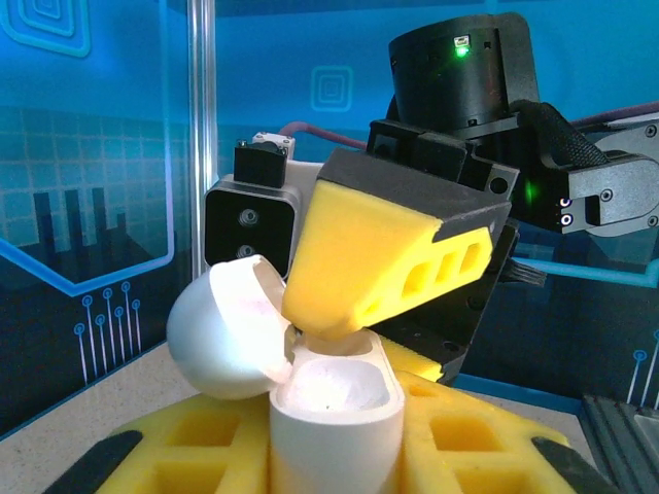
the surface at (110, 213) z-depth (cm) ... 62.9
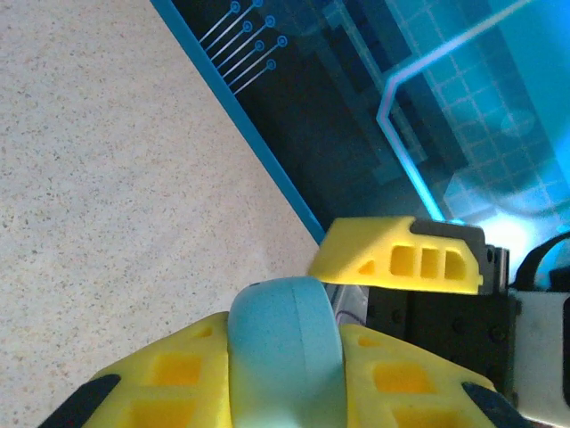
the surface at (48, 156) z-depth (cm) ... 34.0
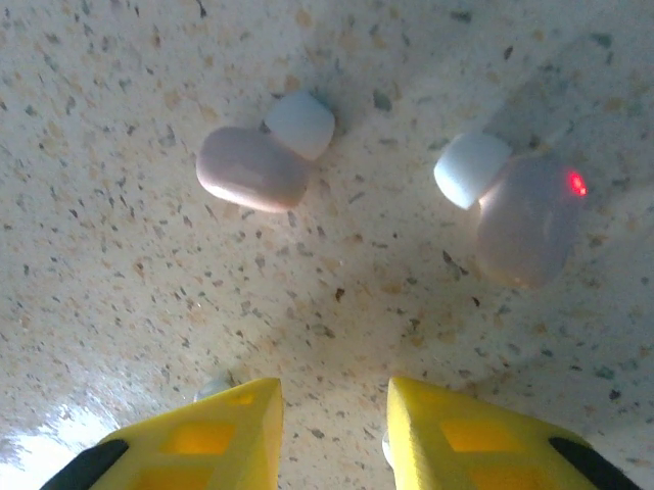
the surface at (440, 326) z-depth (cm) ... 8.7
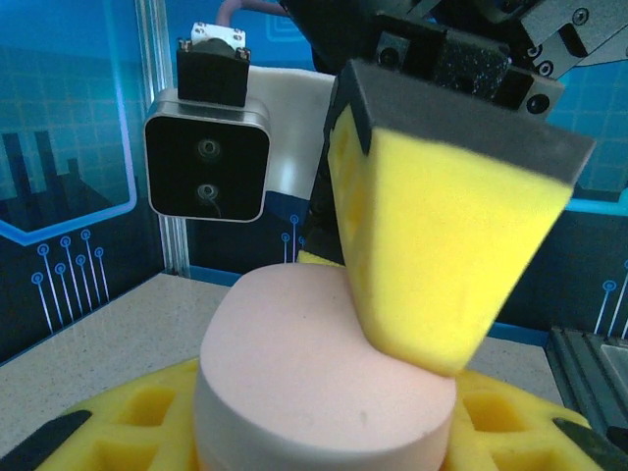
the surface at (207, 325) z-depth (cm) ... 60.9
